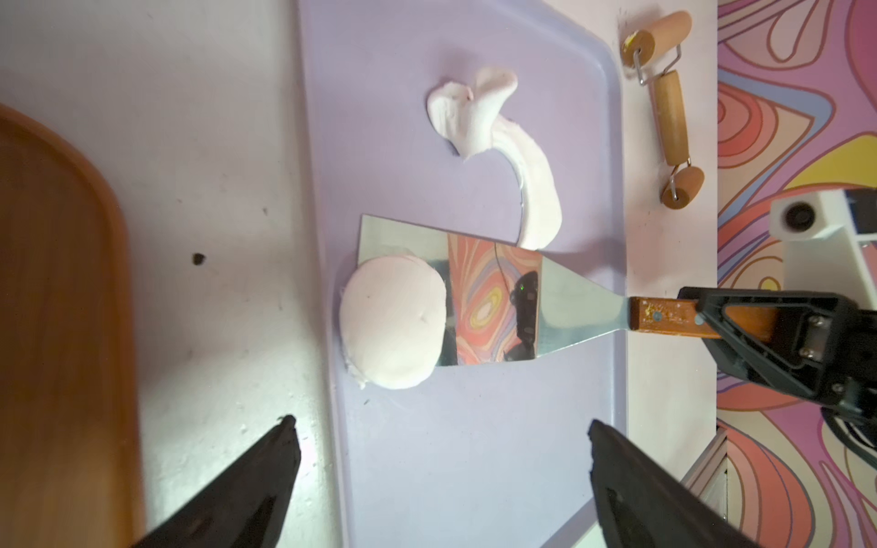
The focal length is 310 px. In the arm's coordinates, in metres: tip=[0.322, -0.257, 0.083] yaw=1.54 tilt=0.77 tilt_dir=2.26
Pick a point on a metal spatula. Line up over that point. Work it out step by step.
Metal spatula: at (494, 304)
Where the gripper would land: (358, 380)
Gap right in the image ~ 0.089 m
Gap up in the image ~ 0.030 m
Image right, in the arm's axes = (cos(yaw), sin(yaw)) = (cos(1.54), sin(1.54)) = (0.031, 1.000)
Image up, in the arm's axes = (-sin(yaw), cos(yaw)) = (-1.000, 0.031)
Move = gap right * image right + gap up * image up = 0.089 * (0.031, 1.000) + 0.030 * (-1.000, 0.031) = (-0.027, 0.090) m
Target = tip + move = (0.322, -0.257) + (-0.027, 0.090) = (0.295, -0.167) m
Length of the move = sqrt((-0.027)**2 + 0.090**2) = 0.094 m
Lined up before the move (within 0.02 m)? 0.094 >= 0.02, so no
